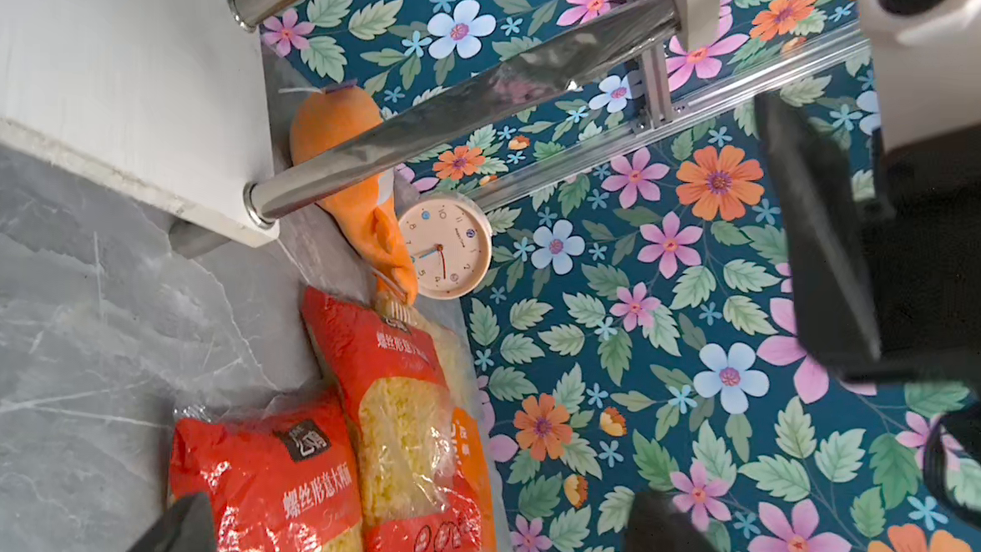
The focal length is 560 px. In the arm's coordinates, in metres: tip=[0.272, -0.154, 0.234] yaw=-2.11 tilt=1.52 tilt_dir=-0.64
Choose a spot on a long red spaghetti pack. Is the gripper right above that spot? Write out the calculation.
Long red spaghetti pack: at (378, 356)
Spot straight below the gripper: below the picture
Gap right in the picture: about 0.207 m
Gap up in the picture: about 0.270 m
Picture right, in the arm's axes = (cos(yaw), sin(yaw)) = (cos(-2.11), sin(-2.11)) = (-0.513, -0.858)
Picture up, in the arm's axes = (-sin(yaw), cos(yaw)) = (0.858, -0.513)
Move = gap right * picture right + gap up * picture up = 0.207 * (-0.513, -0.858) + 0.270 * (0.858, -0.513) = (0.125, -0.316) m
Target = tip + move = (0.272, -0.154) + (0.125, -0.316) = (0.397, -0.470) m
Length of the move = sqrt(0.125^2 + (-0.316)^2) = 0.340 m
Lined up (within 0.02 m)? 0.340 >= 0.02, so no
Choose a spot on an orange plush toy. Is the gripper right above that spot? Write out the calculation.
Orange plush toy: at (339, 116)
Spot straight below the gripper: below the picture
Gap right in the picture: about 0.072 m
Gap up in the picture: about 0.416 m
Picture right, in the arm's axes = (cos(yaw), sin(yaw)) = (cos(-2.11), sin(-2.11)) = (-0.513, -0.858)
Picture up, in the arm's axes = (-sin(yaw), cos(yaw)) = (0.858, -0.513)
Move = gap right * picture right + gap up * picture up = 0.072 * (-0.513, -0.858) + 0.416 * (0.858, -0.513) = (0.320, -0.275) m
Target = tip + move = (0.272, -0.154) + (0.320, -0.275) = (0.592, -0.429) m
Length of the move = sqrt(0.320^2 + (-0.275)^2) = 0.422 m
Lined up (within 0.02 m)? 0.422 >= 0.02, so no
